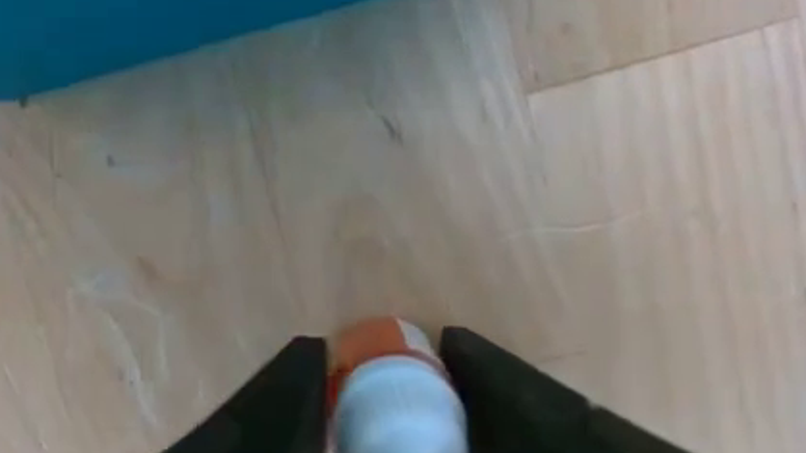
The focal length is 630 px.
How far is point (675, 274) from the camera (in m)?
0.111
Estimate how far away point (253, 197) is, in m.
0.111
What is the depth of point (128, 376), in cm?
11.4
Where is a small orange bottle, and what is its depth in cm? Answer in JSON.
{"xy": [394, 399], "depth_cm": 7.6}
